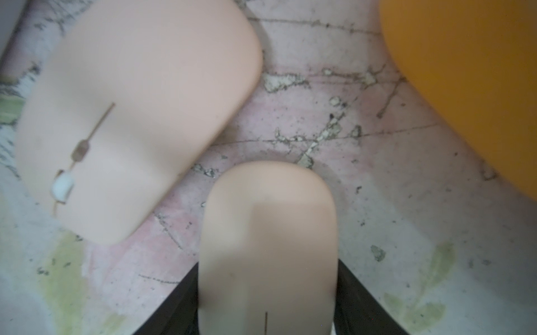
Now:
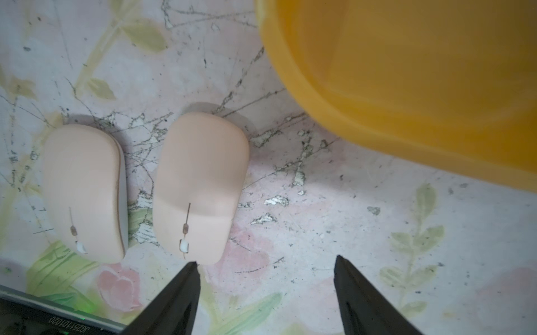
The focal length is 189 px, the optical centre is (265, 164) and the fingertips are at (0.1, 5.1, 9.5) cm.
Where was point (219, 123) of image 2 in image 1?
[230, 11]
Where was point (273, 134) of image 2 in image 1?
[297, 83]
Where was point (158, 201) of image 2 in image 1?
[48, 74]
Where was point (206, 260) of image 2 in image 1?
[96, 235]
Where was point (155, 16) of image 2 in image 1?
out of view
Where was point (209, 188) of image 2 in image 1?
[160, 107]
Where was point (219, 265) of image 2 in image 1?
[118, 254]
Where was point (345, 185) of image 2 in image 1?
[358, 202]
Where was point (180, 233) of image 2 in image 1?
[66, 158]
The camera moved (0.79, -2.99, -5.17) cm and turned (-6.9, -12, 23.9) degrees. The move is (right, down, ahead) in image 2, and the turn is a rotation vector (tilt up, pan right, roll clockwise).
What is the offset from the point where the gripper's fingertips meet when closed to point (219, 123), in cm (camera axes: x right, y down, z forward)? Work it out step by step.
Match in image 1: (230, 11)
Lens distortion: small
Without the rotation = (230, 11) rotated by (6.9, 12, -23.9) degrees = (201, 1)
Disparity in y = 1 - 123 = -122 px
Pixels from centre = 1 - 164 = -163 px
Depth = (focal length * move down - pixels from centre * move ahead) / disparity = (189 * (-2.99) - (-163) * (-5.17)) / (-122) = (-565.11 - 842.71) / (-122) = -1407.82 / (-122) = 11.5 cm
Right of the camera = (x - centre x) * depth / focal length = (219 - 265) * 11.5 / 189 = -2.8 cm
Down from the camera = (y - centre y) * depth / focal length = (123 - 164) * 11.5 / 189 = -2.5 cm
From the fingertips = (right, down, depth) - fingertips = (-2.8, -2.5, 11.5) - (0.1, 5.1, 9.5) = (-2.9, -7.6, 2.0) cm
Between the fingers? no
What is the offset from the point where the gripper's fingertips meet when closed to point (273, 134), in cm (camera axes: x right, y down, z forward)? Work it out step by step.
Match in image 1: (297, 83)
Lens distortion: small
Without the rotation = (297, 83) rotated by (6.9, 12, -23.9) degrees = (297, 35)
Disparity in y = 35 - 134 = -99 px
Pixels from centre = 35 - 164 = -129 px
Depth = (focal length * move down - pixels from centre * move ahead) / disparity = (189 * (-2.99) - (-129) * (-5.17)) / (-99) = (-565.11 - 666.93) / (-99) = -1232.04 / (-99) = 12.4 cm
Right of the camera = (x - centre x) * depth / focal length = (273 - 265) * 12.4 / 189 = 0.5 cm
Down from the camera = (y - centre y) * depth / focal length = (134 - 164) * 12.4 / 189 = -2.0 cm
From the fingertips = (right, down, depth) - fingertips = (0.5, -2.0, 12.4) - (0.1, 5.1, 9.5) = (0.4, -7.1, 2.9) cm
Between the fingers? no
